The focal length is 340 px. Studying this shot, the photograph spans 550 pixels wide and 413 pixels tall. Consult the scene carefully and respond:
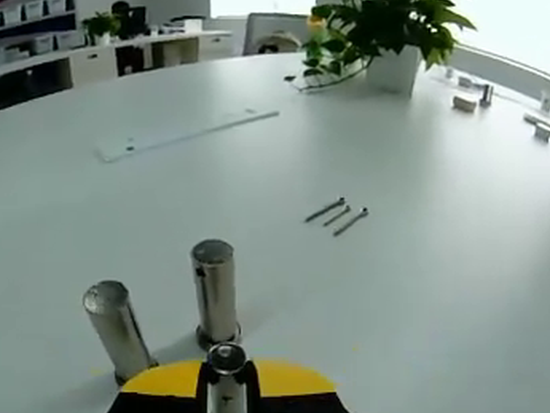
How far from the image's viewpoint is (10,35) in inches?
125.20

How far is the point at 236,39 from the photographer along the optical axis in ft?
11.810

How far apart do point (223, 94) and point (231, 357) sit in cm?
61.8

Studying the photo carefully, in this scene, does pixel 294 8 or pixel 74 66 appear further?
pixel 294 8

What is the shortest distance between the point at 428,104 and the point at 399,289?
2.171ft

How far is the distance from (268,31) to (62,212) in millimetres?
2011

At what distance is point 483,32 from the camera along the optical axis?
5.838 ft

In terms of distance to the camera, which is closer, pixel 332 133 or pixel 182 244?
pixel 182 244

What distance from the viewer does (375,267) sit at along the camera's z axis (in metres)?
0.244

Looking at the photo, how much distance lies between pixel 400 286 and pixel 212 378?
16.6 centimetres

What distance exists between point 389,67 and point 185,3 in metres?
4.480

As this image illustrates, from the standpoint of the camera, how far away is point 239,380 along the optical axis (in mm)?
106

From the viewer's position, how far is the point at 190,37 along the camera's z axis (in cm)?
288.1

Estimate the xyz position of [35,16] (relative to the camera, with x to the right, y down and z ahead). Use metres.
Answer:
(-3.236, -2.770, 3.306)

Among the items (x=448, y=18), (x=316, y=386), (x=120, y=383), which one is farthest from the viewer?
(x=448, y=18)

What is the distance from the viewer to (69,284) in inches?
7.92

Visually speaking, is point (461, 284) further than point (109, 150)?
No

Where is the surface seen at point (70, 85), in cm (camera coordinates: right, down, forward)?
(-168.3, -105.4, 233.7)

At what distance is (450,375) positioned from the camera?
0.164 m

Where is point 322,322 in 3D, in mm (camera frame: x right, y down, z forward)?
(31, 71, 198)

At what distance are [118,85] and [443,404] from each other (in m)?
0.903

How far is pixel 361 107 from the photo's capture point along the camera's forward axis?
626mm

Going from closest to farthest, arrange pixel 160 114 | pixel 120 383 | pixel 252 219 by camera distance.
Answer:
pixel 120 383, pixel 252 219, pixel 160 114
